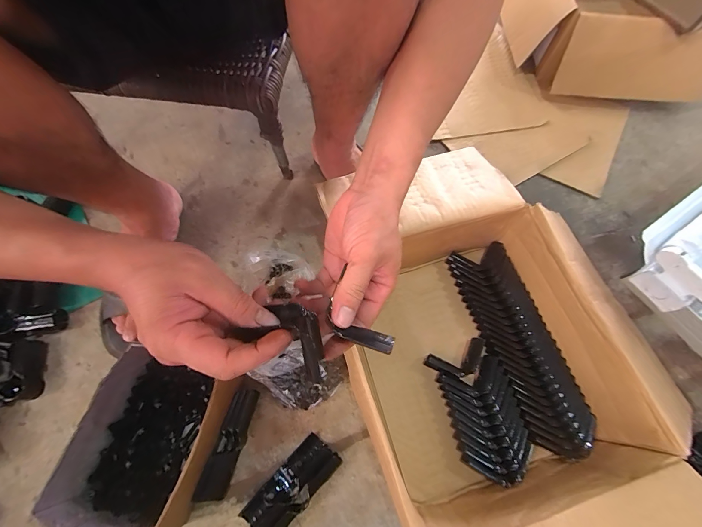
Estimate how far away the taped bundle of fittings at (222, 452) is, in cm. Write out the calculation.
Endpoints: (251, 388), (206, 501)
Actual size: about 16.6 cm
Size in pixels = sqrt((251 - 206)^2 + (501 - 388)^2) = 122 px
Focal length: about 310 px
Depth = focal length * actual size / size in pixels = 310 * 16.6 / 122 = 42.2 cm
